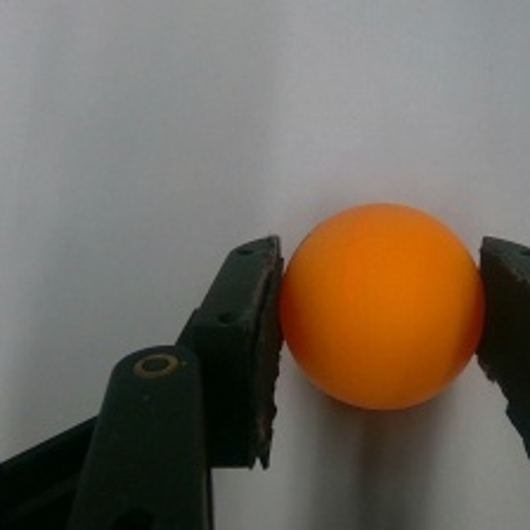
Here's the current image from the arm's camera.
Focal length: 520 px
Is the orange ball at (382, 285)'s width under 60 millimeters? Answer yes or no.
Yes.
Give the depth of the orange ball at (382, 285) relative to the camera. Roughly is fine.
Approx. 76 millimeters.
